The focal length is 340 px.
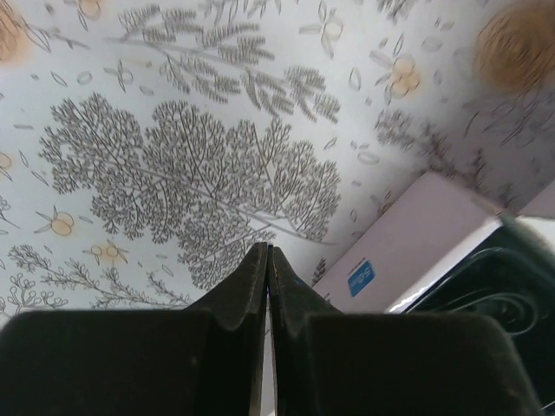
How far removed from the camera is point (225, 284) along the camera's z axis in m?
0.097

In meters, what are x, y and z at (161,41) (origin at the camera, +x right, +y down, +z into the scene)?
(-0.049, -0.077, 0.153)

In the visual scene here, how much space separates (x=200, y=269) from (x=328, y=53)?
0.133 meters

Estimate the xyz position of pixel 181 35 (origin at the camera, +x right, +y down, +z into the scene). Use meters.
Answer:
(-0.040, -0.079, 0.152)

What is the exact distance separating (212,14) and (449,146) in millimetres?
130

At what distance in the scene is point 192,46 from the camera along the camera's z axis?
153mm

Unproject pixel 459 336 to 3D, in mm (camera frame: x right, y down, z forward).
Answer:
(18, 12, 33)

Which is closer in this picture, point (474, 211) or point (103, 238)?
point (474, 211)

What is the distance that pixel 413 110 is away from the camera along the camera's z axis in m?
0.163

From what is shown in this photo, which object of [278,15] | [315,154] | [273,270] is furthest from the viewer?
[315,154]

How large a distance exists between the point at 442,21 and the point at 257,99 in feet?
0.292

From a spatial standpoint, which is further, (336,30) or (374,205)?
(374,205)

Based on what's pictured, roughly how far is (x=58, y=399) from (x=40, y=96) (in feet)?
0.582

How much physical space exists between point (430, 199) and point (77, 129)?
0.569 feet

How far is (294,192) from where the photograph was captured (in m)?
0.180

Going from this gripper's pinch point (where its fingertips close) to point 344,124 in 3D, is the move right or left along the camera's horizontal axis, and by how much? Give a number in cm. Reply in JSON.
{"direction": "right", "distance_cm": 3.8}

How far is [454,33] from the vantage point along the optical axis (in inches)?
5.91

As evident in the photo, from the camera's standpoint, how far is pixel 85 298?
0.208 metres

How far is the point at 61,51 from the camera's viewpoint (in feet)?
0.507

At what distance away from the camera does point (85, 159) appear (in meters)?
0.174

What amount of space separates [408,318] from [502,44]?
17.2cm

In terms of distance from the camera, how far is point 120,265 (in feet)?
0.652

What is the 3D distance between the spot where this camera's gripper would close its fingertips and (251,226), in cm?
4.1

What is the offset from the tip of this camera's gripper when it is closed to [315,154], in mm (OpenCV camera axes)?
(24, -47, 23)

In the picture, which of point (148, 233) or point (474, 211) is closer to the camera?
point (474, 211)

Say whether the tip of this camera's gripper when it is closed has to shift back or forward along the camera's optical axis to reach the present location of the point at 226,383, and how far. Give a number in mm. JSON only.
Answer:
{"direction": "back", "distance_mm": 104}

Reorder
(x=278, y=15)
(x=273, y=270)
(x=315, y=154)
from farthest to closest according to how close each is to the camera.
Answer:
(x=315, y=154) → (x=278, y=15) → (x=273, y=270)
